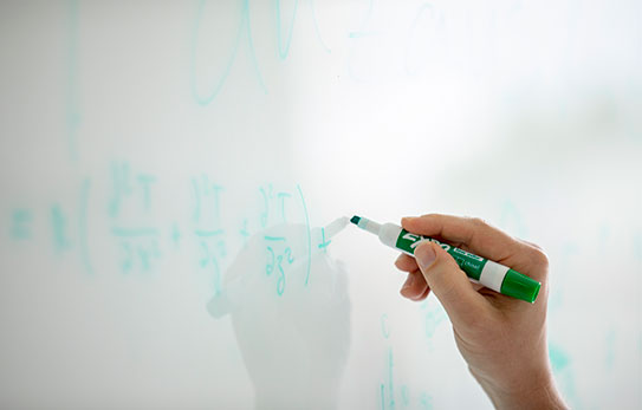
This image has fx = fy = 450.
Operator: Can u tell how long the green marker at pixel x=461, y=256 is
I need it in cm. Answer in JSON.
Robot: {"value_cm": 11.6}
